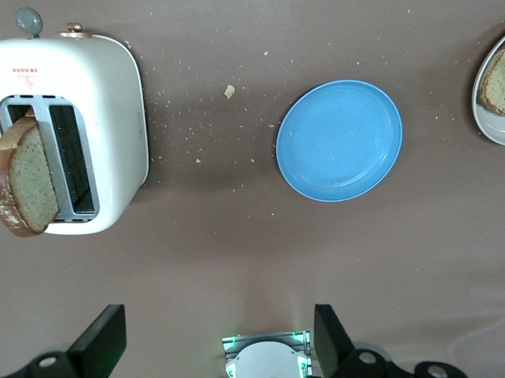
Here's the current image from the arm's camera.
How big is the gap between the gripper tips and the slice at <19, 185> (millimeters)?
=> About 252mm.
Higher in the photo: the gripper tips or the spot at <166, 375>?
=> The gripper tips.
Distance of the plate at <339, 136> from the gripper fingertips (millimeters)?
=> About 415mm.
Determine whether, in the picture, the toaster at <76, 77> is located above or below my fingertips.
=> Above.
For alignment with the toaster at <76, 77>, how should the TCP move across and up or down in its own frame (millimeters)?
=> Left 154mm / up 159mm.
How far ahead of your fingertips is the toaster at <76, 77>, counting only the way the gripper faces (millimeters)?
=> About 168mm.
